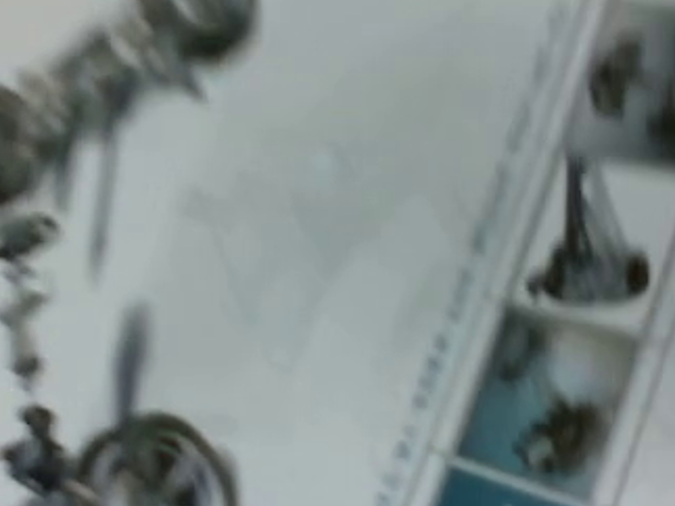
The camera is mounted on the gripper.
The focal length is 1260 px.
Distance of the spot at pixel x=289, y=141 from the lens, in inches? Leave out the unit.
8.5
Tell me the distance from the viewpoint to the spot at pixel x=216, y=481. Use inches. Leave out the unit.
7.9
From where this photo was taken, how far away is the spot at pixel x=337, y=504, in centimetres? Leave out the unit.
19.5
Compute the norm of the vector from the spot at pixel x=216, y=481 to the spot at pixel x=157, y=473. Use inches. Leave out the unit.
0.4
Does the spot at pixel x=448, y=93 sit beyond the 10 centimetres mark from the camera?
yes
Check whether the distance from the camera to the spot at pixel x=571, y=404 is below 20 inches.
yes
